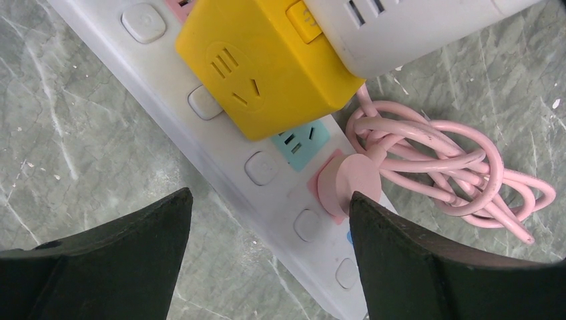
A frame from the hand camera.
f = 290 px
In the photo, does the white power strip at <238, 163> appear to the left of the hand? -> Yes.
